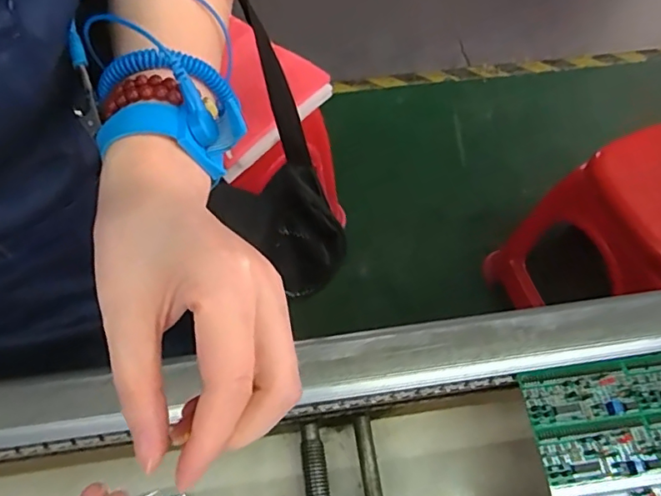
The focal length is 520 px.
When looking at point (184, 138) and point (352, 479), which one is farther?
point (352, 479)

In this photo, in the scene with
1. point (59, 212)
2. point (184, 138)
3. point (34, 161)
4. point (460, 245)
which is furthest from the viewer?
point (460, 245)

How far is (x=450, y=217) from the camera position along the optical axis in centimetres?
138.2

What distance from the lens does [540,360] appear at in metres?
0.388

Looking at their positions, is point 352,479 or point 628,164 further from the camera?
point 628,164

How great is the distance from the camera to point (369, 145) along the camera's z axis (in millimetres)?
1454

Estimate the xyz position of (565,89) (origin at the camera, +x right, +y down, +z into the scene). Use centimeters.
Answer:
(73.2, -49.0, 162.0)

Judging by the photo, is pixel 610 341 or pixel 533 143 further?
pixel 533 143

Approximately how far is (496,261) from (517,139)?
1.489 feet

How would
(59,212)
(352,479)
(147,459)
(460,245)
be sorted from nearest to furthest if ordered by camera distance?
(147,459) < (59,212) < (352,479) < (460,245)

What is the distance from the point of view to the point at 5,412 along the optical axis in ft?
1.216

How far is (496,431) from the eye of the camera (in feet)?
1.532

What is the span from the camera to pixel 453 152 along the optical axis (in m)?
1.404

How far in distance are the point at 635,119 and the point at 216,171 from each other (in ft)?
5.275

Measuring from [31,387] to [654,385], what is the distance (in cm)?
45.4

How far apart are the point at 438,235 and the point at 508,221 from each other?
0.589 feet

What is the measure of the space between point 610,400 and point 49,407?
40.1 centimetres

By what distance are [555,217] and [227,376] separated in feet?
3.100

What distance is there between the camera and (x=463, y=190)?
137.0 centimetres

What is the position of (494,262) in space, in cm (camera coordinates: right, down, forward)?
(37.4, 3.3, 117.7)

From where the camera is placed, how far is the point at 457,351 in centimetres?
38.4

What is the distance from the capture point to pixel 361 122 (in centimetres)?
145.1

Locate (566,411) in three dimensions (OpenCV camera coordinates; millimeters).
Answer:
(172, 119, 372)
